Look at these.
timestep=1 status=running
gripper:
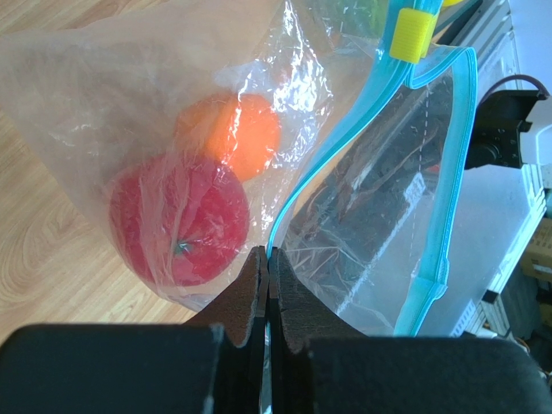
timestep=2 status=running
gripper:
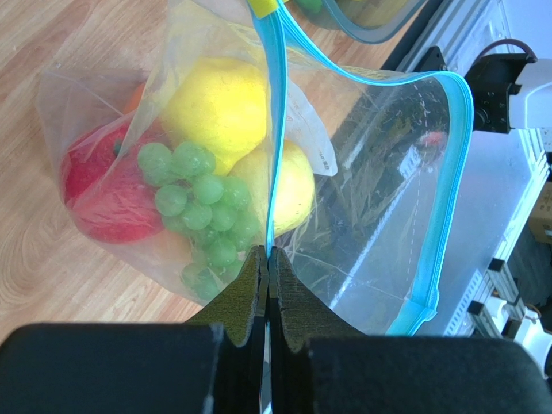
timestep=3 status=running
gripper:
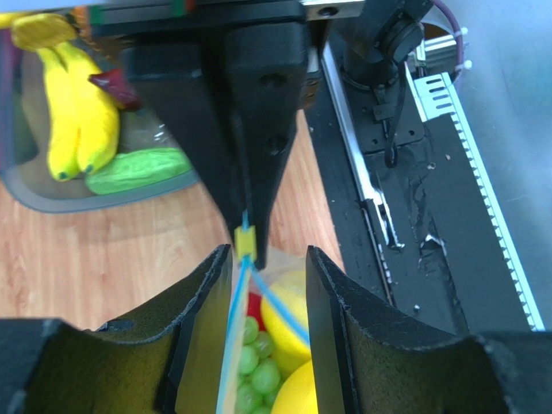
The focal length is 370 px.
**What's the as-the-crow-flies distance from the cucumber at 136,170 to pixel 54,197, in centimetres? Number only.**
8.1

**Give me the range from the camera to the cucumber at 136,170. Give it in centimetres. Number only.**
38.6

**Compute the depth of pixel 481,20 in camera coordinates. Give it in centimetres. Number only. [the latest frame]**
43.6

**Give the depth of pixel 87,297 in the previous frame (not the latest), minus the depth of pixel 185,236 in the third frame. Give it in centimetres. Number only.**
-9.7

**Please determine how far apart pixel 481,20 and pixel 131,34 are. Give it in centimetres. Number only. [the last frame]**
46.8

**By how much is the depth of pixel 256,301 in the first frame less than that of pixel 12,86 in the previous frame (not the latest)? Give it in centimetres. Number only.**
17.0

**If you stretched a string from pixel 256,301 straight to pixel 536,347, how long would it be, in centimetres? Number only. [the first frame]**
399.5

